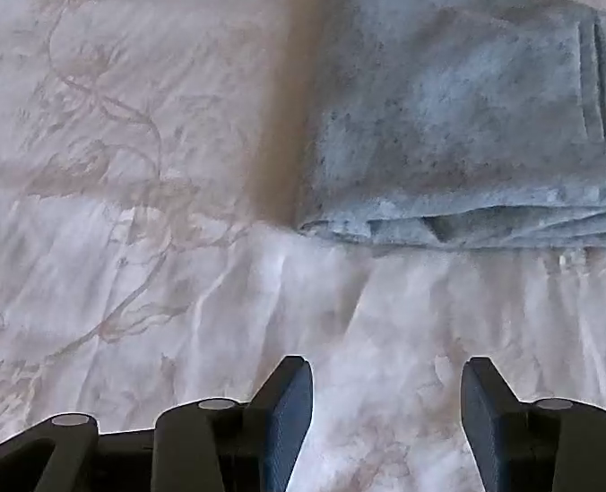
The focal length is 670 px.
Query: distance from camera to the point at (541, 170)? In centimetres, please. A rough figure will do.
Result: The point at (541, 170) appears at a camera distance of 35 cm.
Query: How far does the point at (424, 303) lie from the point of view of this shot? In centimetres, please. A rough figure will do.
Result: Measured from the camera, the point at (424, 303) is 34 cm away.
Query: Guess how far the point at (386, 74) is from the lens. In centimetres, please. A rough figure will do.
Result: Along the camera's viewing axis, the point at (386, 74) is 41 cm out.
